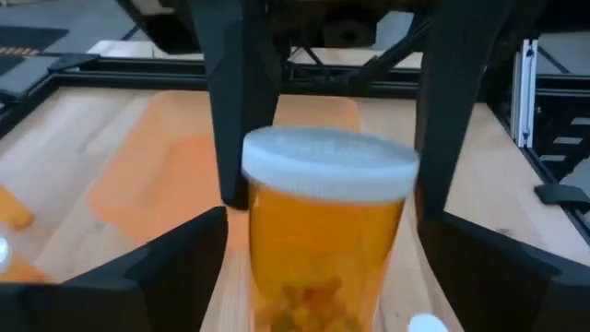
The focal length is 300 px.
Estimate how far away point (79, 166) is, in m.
0.372
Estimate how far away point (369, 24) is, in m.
0.128
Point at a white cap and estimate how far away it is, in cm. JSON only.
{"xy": [323, 162], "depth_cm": 6.0}
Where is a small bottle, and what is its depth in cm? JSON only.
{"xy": [19, 271], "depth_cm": 23.5}
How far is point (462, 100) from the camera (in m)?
0.070
